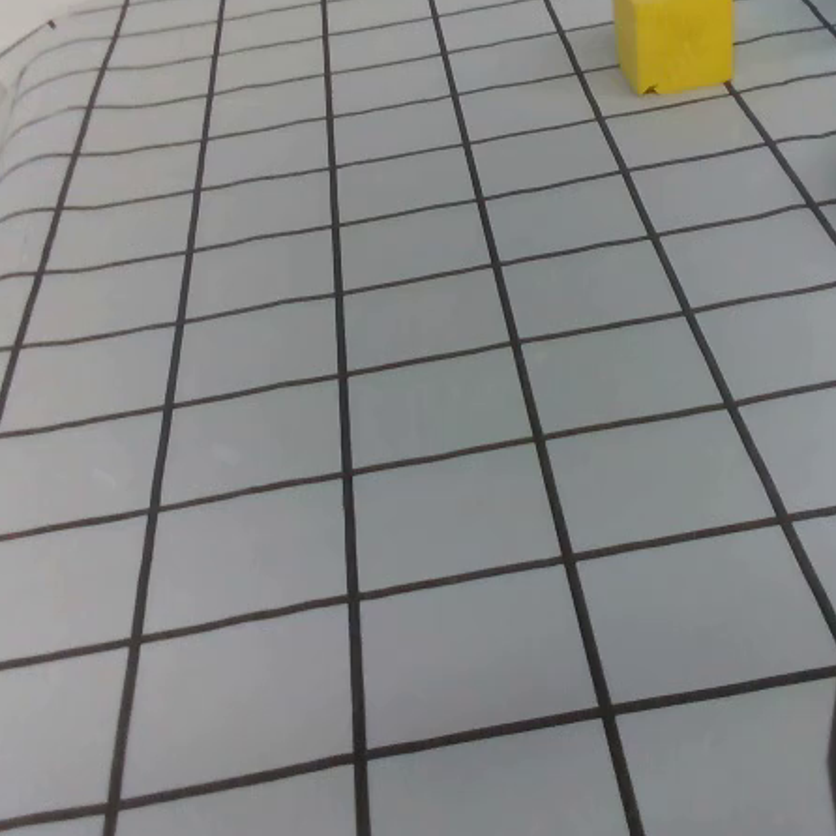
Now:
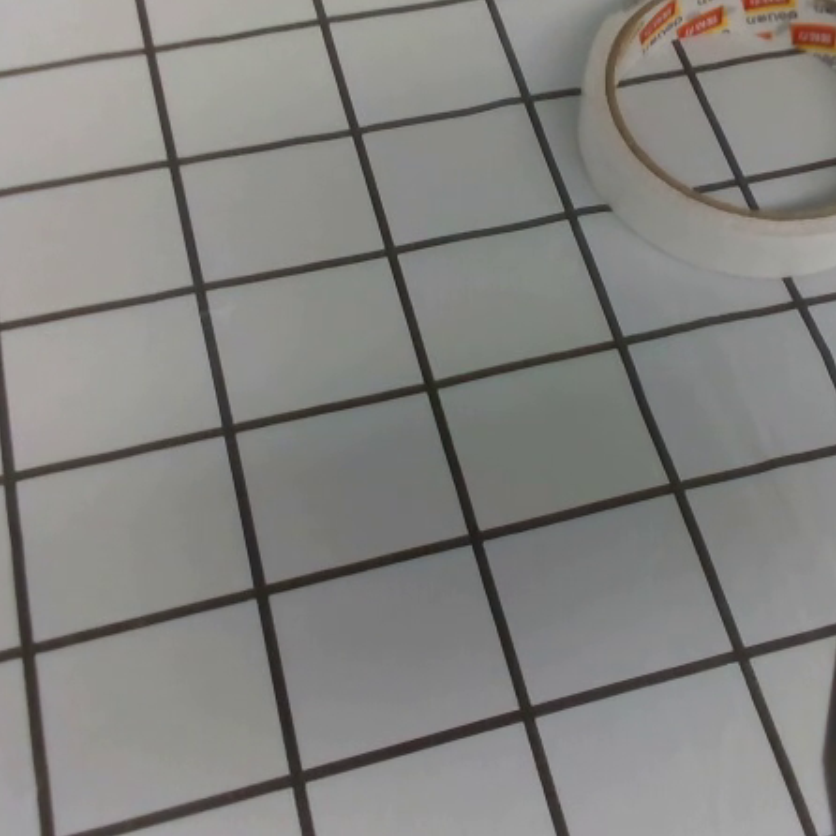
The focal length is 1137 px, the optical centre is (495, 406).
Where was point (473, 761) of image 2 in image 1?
[800, 703]
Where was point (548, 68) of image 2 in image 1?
[826, 175]
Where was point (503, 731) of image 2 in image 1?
[831, 678]
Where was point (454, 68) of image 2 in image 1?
[742, 189]
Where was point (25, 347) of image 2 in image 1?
[371, 388]
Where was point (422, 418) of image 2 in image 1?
[726, 428]
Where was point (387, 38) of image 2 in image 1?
[680, 176]
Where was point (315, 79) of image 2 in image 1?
[618, 205]
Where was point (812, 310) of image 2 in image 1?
out of view
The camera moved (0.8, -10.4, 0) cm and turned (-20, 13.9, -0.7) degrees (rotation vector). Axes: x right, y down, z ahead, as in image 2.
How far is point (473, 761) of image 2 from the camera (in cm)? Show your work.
Match in image 1: (800, 703)
Lens distortion: small
With the camera's turn undone = (800, 703) rotated by (20, -13.9, 0.7) degrees = (509, 296)
Disparity in y = 296 - 761 = -465 px
Pixels from centre = 296 - 406 = -110 px
Depth = (focal length * move down - pixels from centre * move ahead) / disparity = (1137 * (-10.4) - (-110) * 0) / (-465) = (-11824.8 - 0) / (-465) = -11824.8 / (-465) = 25.4 cm
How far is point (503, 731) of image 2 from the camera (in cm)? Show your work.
Match in image 1: (831, 678)
Lens distortion: small
With the camera's turn undone = (831, 678) rotated by (20, -13.9, 0.7) degrees = (539, 273)
Disparity in y = 273 - 731 = -458 px
Pixels from centre = 273 - 406 = -133 px
Depth = (focal length * move down - pixels from centre * move ahead) / disparity = (1137 * (-10.4) - (-133) * 0) / (-458) = (-11824.8 - 0) / (-458) = -11824.8 / (-458) = 25.8 cm
